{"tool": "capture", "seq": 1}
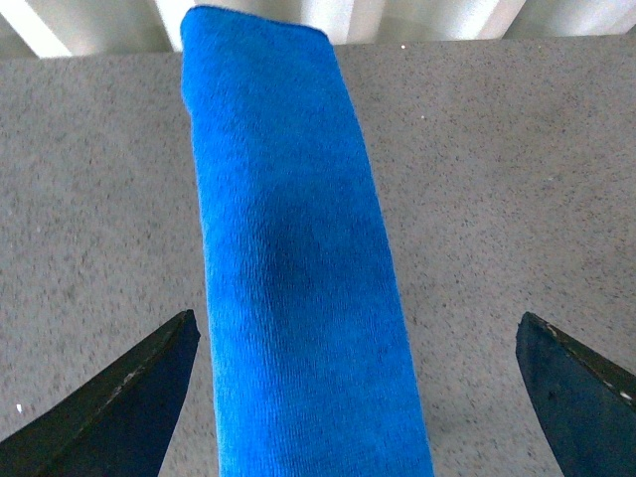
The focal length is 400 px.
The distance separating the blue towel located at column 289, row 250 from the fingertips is 99 millimeters.
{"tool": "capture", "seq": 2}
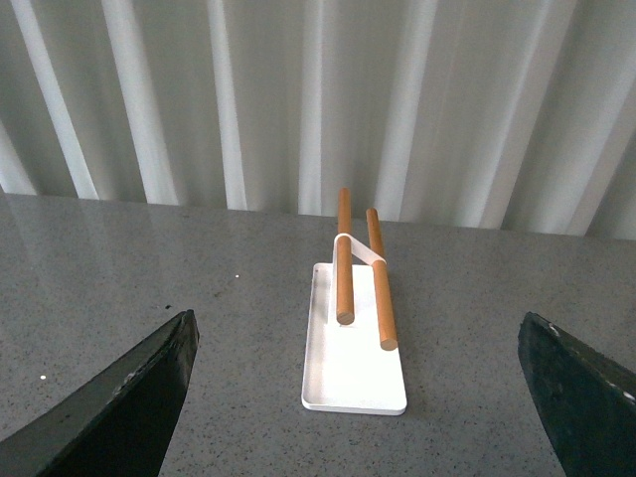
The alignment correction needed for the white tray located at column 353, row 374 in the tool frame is 29 millimeters to the right and 263 millimeters down.
